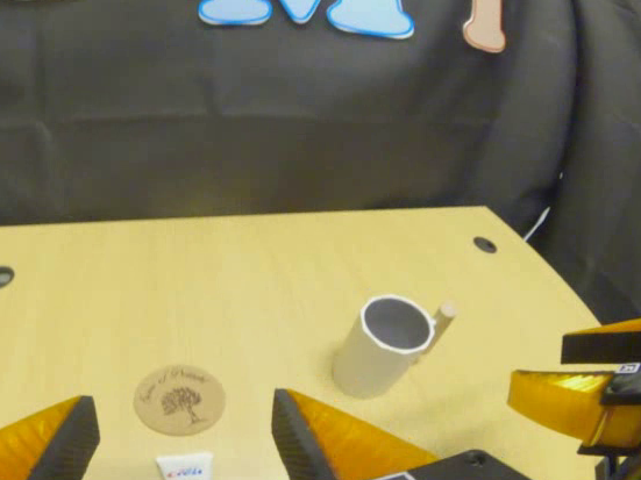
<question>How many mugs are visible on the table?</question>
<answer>There is one mug on the table.</answer>
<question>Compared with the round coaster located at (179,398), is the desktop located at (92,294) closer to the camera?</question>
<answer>No.</answer>
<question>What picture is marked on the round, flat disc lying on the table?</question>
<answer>A dark tree.</answer>
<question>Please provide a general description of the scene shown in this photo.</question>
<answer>A light wood-toned table holds a white mug, a round coaster and a small white item with coloured lettering near the bottom edge. Black and yellow-orange gripper parts extend into the lower part of the view. A dark curtain hangs behind the table, with parts of blue-and-white and brownish cut-out shapes visible at the top.</answer>
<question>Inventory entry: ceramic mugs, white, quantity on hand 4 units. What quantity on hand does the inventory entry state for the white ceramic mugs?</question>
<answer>4 units.</answer>
